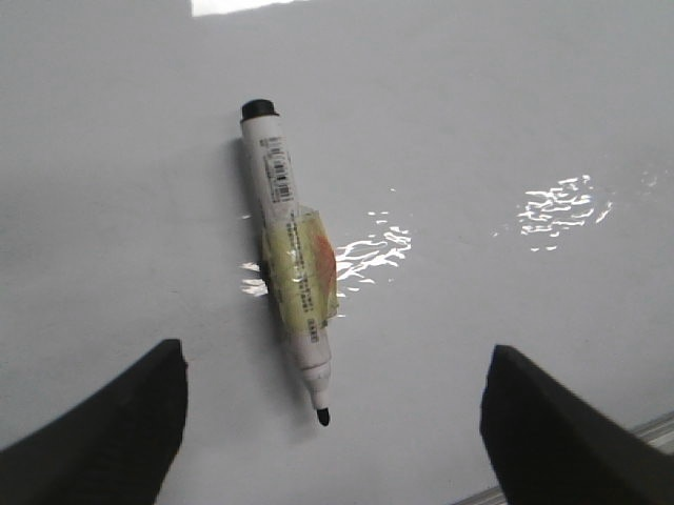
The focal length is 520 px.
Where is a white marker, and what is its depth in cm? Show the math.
Position in the image: (298, 251)
Endpoints: (263, 100), (328, 380)
Size in pixels = √((328 - 263)² + (380 - 100)²) = 287 px
True size ≈ 11.0 cm
Distance from the camera = focal length × true size / size in pixels = 520 × 11.0 / 287 = 19.9 cm
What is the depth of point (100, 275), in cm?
20.5
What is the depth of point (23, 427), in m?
0.197
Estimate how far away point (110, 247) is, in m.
0.206
